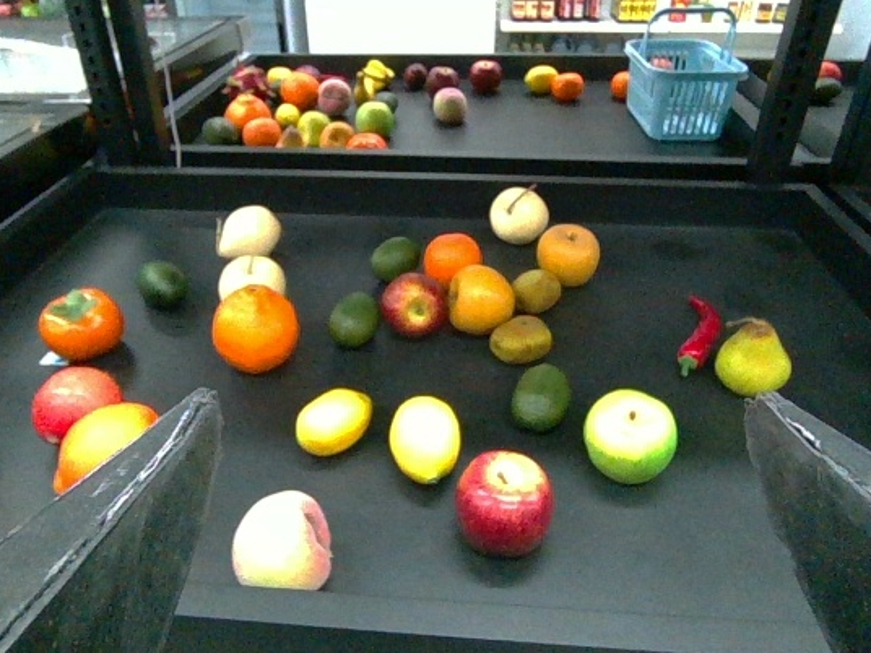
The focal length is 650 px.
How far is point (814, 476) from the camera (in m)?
0.084
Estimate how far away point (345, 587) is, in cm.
51.5
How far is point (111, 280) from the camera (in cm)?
91.7
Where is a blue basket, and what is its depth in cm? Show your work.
Position in the image: (684, 86)
Edge pixels: (632, 76), (749, 73)
Span in pixels = sqrt((749 - 632)**2 + (76 - 73)**2) = 117 px
Physical span ~ 24.2 cm
Distance = focal length * physical span / span in pixels = 650 * 24.2 / 117 = 134.4 cm
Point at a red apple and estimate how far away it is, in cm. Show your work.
Position in the image: (502, 499)
Edge pixels: (504, 450), (504, 556)
Span in pixels = 556 - 450 = 106 px
Physical span ~ 8.3 cm
Distance = focal length * physical span / span in pixels = 650 * 8.3 / 106 = 50.9 cm
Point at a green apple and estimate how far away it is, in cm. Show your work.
Position in the image: (631, 436)
Edge pixels: (596, 401), (664, 468)
Span in pixels = sqrt((664 - 596)**2 + (468 - 401)**2) = 95 px
Physical span ~ 8.3 cm
Distance = focal length * physical span / span in pixels = 650 * 8.3 / 95 = 56.8 cm
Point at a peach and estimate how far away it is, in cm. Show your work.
Position in the image: (283, 540)
Edge pixels: (233, 540), (330, 540)
Span in pixels = 330 - 233 = 97 px
Physical span ~ 7.5 cm
Distance = focal length * physical span / span in pixels = 650 * 7.5 / 97 = 50.3 cm
